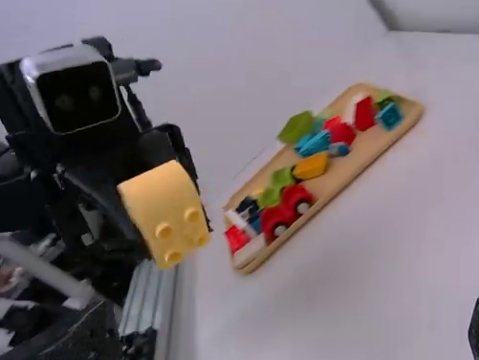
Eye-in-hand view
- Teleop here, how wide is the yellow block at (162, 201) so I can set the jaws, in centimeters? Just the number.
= 3.2
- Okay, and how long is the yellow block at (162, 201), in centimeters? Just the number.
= 4.8
